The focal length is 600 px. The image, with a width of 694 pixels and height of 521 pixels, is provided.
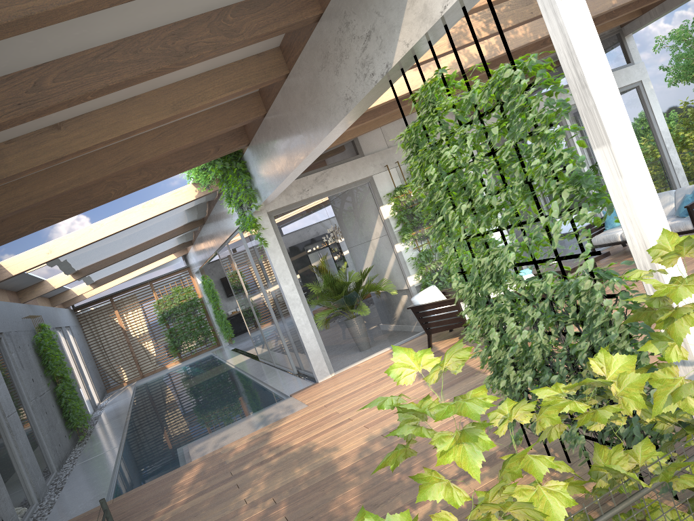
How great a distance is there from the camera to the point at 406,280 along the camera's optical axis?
9628mm

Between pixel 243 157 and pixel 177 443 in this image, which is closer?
pixel 243 157

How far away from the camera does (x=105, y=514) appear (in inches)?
136

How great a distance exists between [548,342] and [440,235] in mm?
1034

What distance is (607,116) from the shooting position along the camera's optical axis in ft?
8.05

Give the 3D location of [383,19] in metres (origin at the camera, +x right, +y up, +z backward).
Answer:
(0.22, 1.45, -3.62)

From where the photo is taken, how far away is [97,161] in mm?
5926

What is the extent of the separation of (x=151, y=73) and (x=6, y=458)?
6220 millimetres

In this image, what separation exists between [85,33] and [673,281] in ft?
11.3

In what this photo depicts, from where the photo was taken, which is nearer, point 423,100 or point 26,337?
point 423,100

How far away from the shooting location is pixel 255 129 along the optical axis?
7.17 metres

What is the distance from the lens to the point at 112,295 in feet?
68.3

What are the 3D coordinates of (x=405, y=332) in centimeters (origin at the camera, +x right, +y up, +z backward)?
(93, -115, -954)

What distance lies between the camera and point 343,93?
451 cm

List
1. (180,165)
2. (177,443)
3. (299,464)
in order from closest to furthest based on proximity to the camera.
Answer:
(299,464) < (180,165) < (177,443)

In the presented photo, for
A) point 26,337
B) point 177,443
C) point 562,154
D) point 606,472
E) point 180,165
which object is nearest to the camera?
point 606,472

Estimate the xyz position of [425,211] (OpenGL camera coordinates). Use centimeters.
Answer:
(54, 34, -412)

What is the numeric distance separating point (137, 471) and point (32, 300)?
7.69 meters

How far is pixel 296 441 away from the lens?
646 centimetres

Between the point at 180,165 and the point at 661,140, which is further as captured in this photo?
the point at 661,140

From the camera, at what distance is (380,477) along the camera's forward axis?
469 cm

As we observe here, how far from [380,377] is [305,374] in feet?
8.42

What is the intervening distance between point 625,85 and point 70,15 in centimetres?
1090
